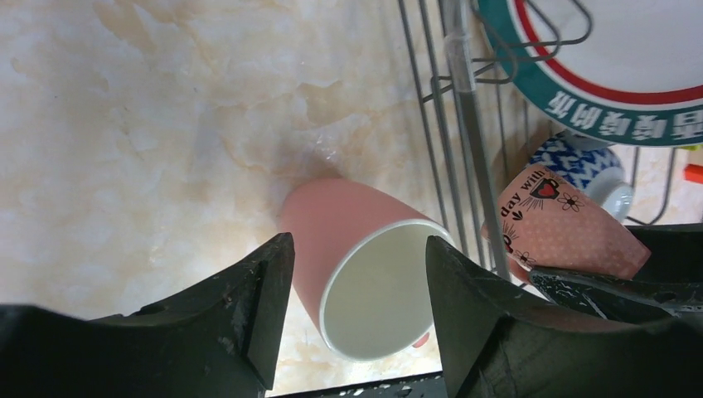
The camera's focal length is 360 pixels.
depth at the plain pink mug at (364, 264): 9 inches
depth at point (193, 252): 9 inches
depth at point (423, 376): 15 inches
depth at point (265, 97): 8 inches
depth at point (301, 124): 9 inches
